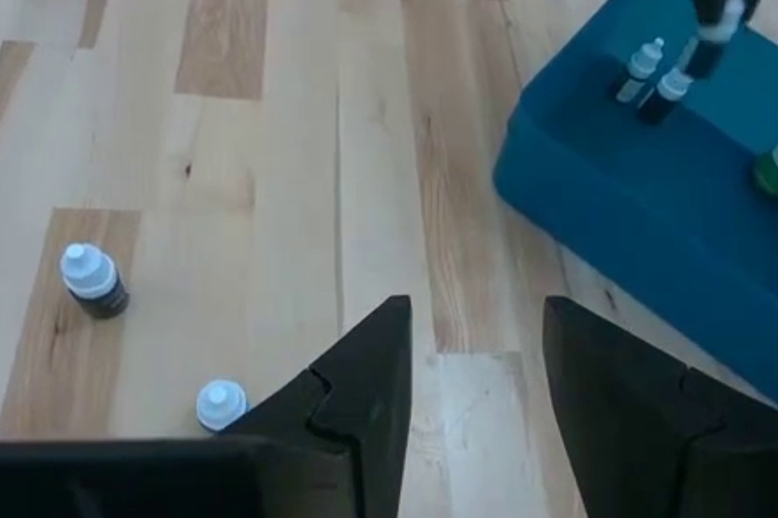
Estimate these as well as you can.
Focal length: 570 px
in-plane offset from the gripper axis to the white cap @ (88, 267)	left by 5.4 inches / down by 1.4 inches
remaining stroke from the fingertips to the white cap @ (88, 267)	3.9 inches
